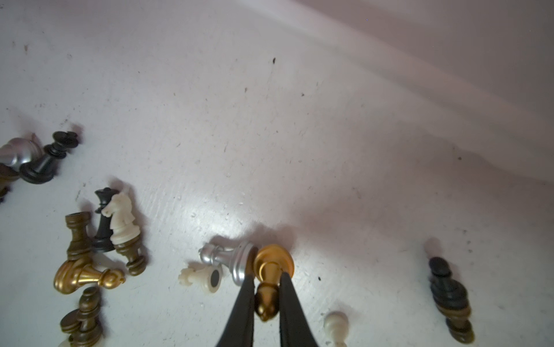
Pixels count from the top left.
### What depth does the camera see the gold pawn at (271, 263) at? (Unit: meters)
About 0.107 metres

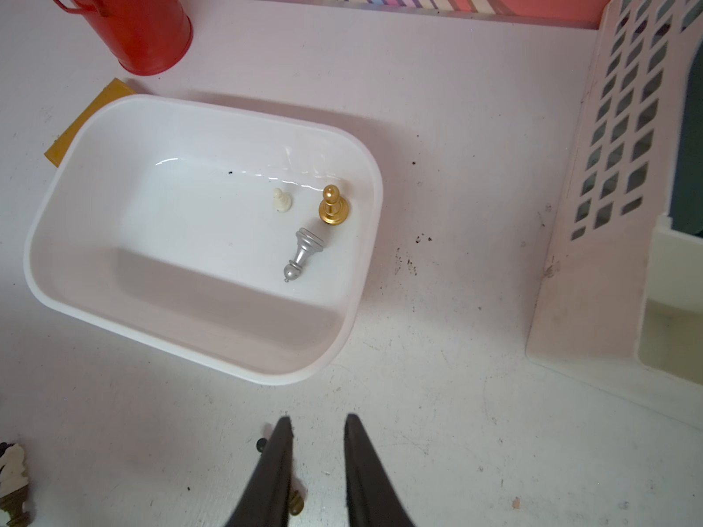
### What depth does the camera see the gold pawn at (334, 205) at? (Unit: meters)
About 0.245 metres

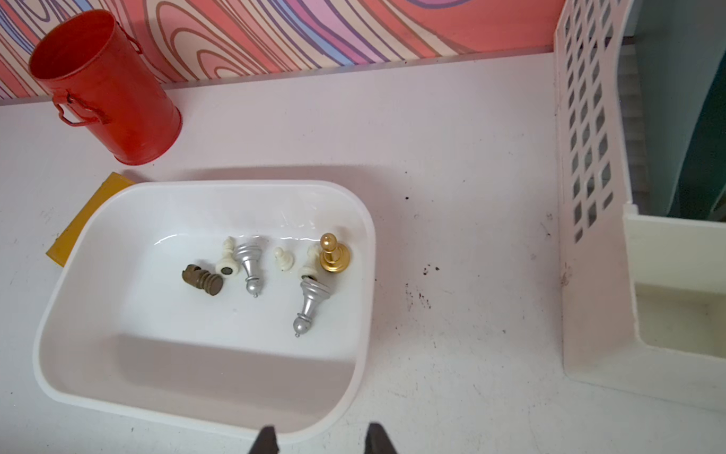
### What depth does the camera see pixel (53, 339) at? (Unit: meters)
About 0.248 metres

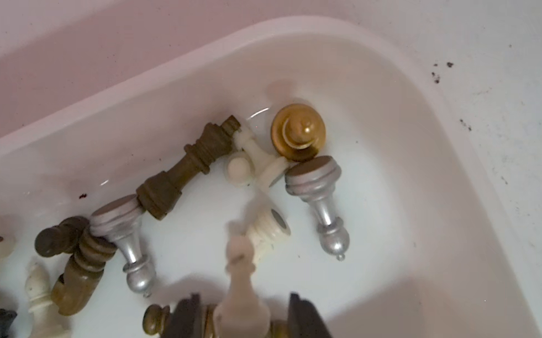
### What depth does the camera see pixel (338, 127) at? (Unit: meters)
About 0.180 metres

